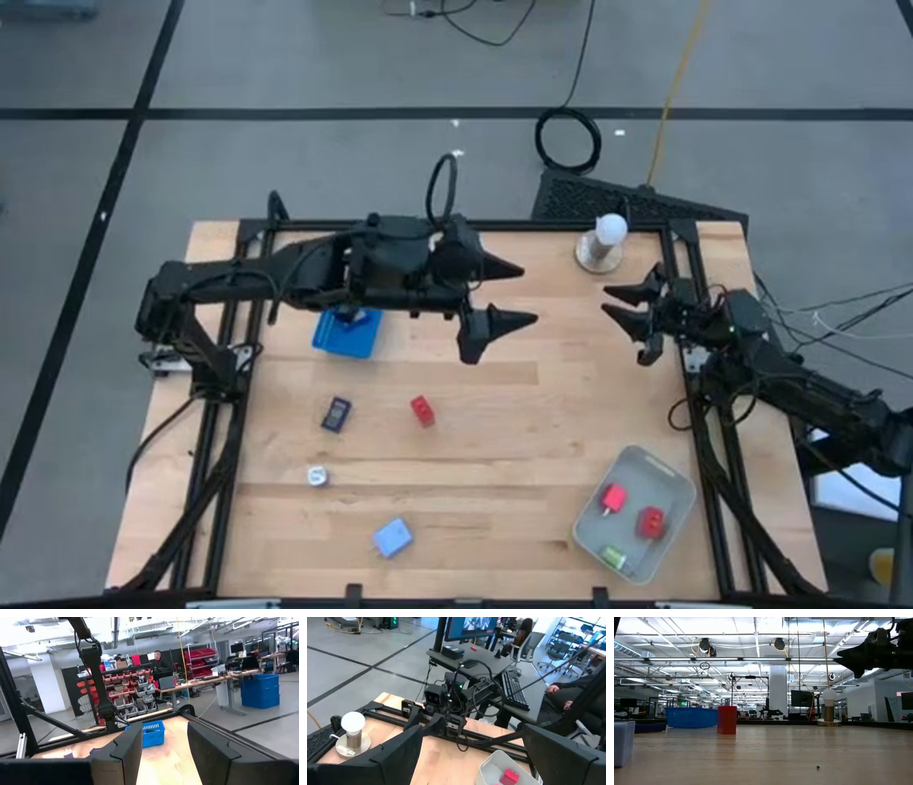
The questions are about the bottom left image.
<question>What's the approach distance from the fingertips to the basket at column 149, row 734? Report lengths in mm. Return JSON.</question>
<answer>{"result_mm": 360}</answer>
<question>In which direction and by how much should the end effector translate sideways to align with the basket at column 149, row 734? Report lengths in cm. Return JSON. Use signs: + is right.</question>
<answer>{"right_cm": -1.2}</answer>
